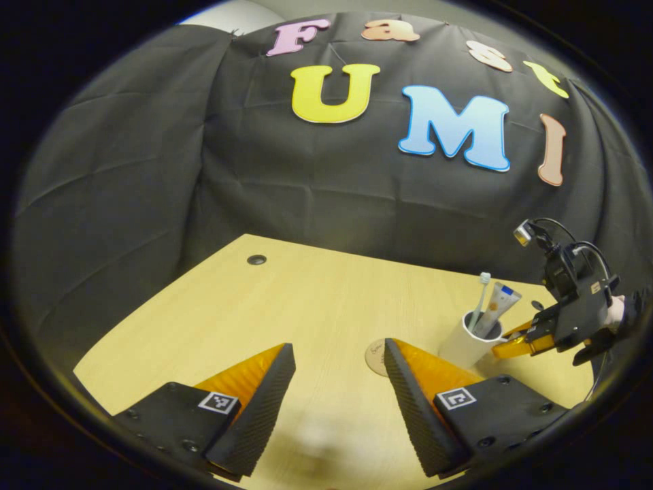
Is it the coaster at pixel x=376, y=358 or the cup at pixel x=464, y=348 that's closer to the camera?
The cup.
What's the distance from my viewpoint to the light wooden desk at pixel x=309, y=299?
55.0 cm.
how far away is point x=313, y=241 from the camera in this shot
91.1 cm.
Need depth of point x=322, y=350 from the camera.
39.3 cm.
Determine whether point x=264, y=128 is located at a distance greater than 50 cm from the camera.
Yes.
What distance separates point x=373, y=295 from the camera?
58.3 cm.
How much deeper does point x=352, y=222 sit in the image than point x=190, y=356?
51.9 cm.
depth from camera for point x=316, y=329
45.2 cm.
